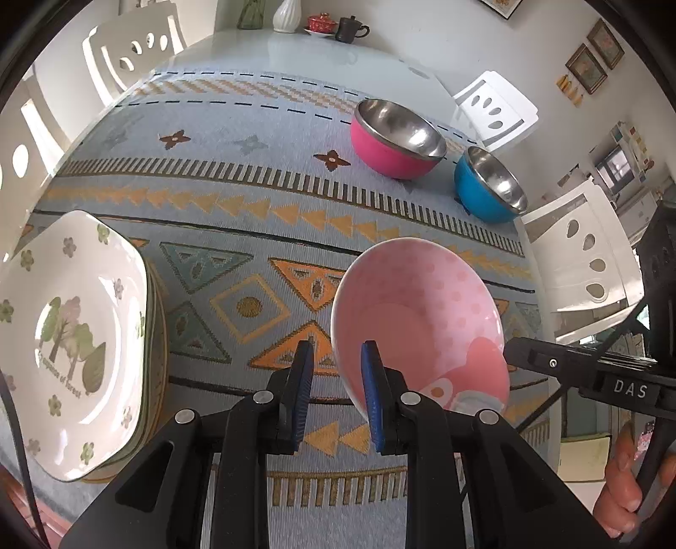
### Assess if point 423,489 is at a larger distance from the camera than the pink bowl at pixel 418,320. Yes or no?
No.

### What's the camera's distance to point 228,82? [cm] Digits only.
31.5

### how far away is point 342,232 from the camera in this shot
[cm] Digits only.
24.2

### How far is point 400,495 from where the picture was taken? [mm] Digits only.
155

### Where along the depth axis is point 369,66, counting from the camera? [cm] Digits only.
50.9

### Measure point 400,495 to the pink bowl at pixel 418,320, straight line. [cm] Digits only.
15.0

